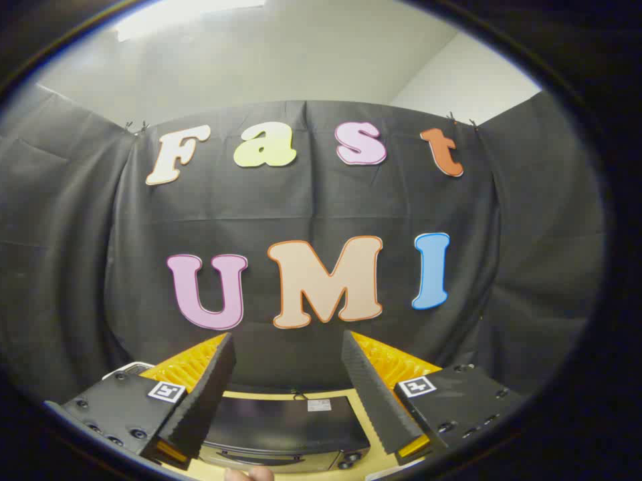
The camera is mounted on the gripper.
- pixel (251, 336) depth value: 0.609 meters
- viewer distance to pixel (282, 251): 0.649 meters
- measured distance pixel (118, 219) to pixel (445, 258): 1.301 meters
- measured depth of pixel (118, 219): 0.608 meters
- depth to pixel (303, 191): 0.688 meters
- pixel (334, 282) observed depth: 0.655 meters
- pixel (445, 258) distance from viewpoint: 0.715 meters
